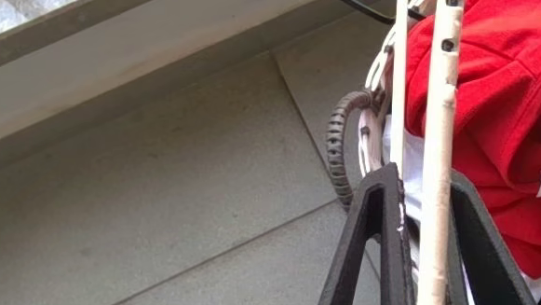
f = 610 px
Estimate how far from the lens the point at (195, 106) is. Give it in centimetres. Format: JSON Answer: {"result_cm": 90.7}
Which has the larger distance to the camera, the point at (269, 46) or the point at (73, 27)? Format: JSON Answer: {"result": "point at (269, 46)"}
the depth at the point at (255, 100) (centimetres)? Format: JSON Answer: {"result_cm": 90.0}
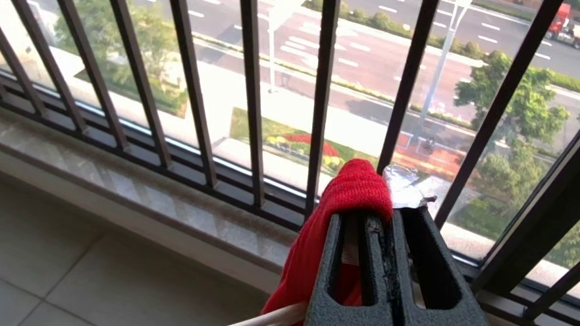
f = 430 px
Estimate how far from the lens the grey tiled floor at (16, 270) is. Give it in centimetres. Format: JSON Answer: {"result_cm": 97.1}
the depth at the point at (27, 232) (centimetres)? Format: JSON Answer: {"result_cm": 103.4}
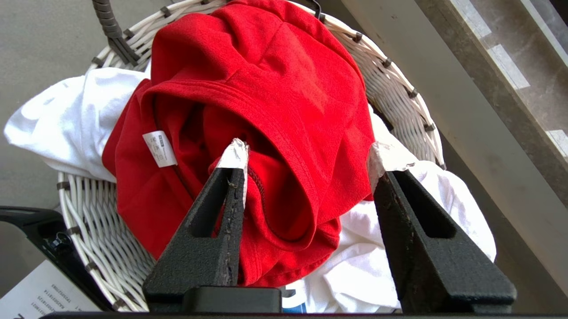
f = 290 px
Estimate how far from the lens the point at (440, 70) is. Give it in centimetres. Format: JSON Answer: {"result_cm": 45.0}
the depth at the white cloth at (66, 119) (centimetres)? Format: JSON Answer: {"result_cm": 24.4}
